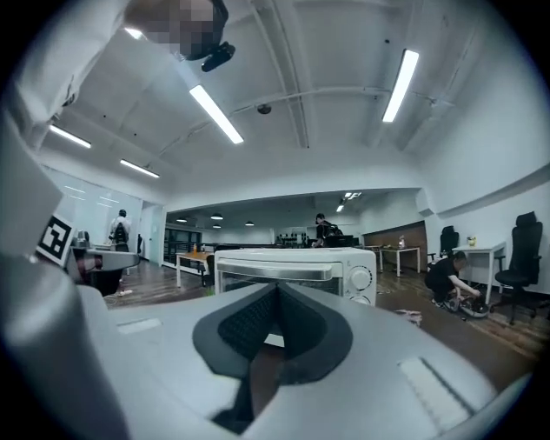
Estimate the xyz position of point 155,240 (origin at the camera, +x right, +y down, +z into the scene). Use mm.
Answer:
(-4581, 794, 4025)

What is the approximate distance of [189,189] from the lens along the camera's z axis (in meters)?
3.907

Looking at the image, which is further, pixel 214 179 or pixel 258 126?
pixel 214 179

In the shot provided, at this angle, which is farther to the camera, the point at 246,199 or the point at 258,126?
the point at 246,199

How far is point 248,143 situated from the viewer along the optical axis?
9.716 ft

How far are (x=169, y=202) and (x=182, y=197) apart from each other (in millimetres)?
890

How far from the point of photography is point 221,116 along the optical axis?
154.5 centimetres

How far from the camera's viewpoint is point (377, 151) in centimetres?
233.3

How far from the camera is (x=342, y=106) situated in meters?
1.766

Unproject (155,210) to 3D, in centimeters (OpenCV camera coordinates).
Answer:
(-469.9, -34.6, 410.3)

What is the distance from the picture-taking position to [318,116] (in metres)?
2.090

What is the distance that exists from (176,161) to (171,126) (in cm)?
154.4

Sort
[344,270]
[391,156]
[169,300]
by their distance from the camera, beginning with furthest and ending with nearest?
[391,156], [169,300], [344,270]

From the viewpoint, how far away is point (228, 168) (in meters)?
3.477

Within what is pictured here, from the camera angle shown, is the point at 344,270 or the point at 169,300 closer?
the point at 344,270

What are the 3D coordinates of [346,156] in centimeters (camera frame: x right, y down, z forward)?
(161.7, -145.4, 258.2)

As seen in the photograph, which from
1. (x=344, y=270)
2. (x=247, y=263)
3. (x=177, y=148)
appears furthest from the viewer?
(x=177, y=148)

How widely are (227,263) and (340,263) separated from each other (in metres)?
0.282

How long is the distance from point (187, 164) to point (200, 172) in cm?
55.3

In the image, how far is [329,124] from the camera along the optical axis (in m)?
2.241

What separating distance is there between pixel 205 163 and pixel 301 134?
3.034m

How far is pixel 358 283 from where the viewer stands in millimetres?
223

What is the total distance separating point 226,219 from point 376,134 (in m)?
5.336
